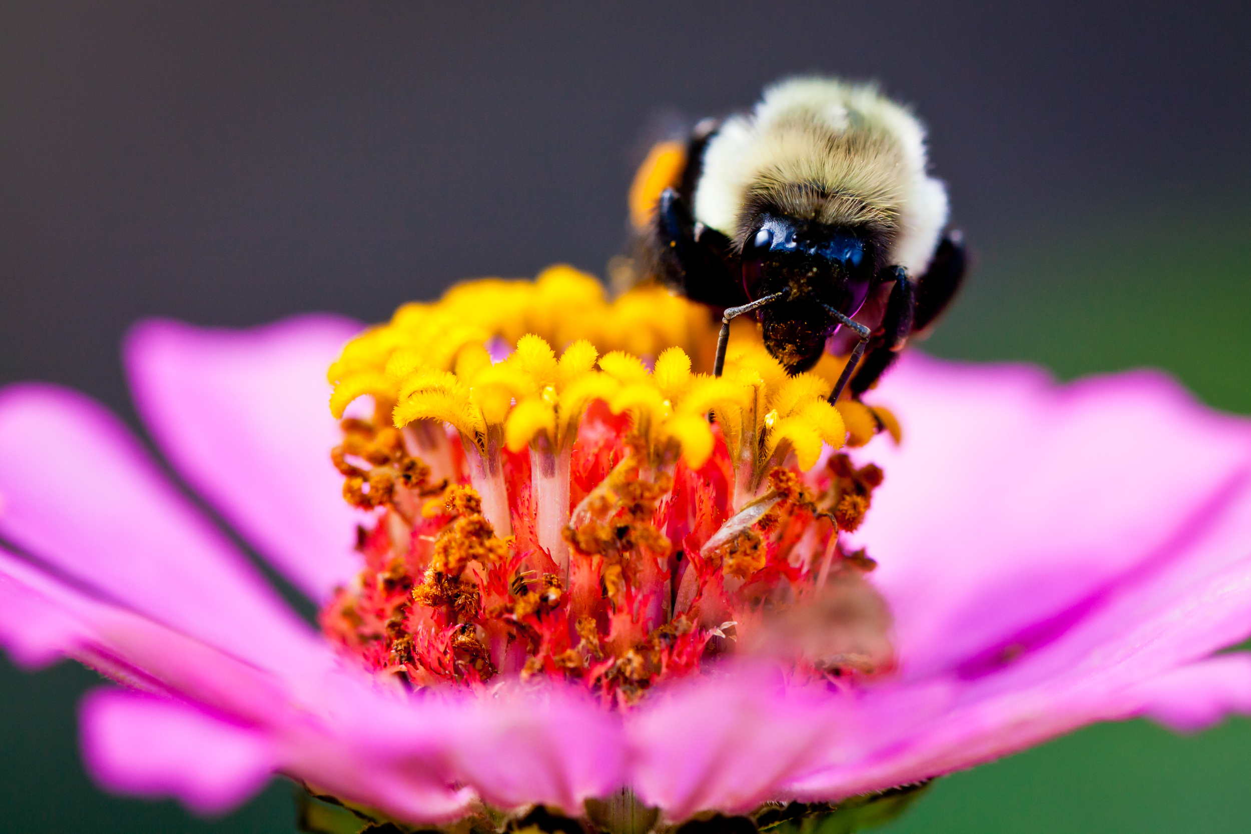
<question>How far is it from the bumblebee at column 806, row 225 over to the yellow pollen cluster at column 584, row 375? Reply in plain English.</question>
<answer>Best guess: 0.8 cm.</answer>
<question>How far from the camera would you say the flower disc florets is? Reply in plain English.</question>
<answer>The depth is 5.6 cm.</answer>
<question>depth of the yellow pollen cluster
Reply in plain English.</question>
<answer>Its depth is about 5.7 cm.</answer>
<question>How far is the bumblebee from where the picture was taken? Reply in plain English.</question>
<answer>5.5 cm.</answer>
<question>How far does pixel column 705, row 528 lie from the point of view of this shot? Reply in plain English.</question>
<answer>Roughly 5.7 cm.</answer>
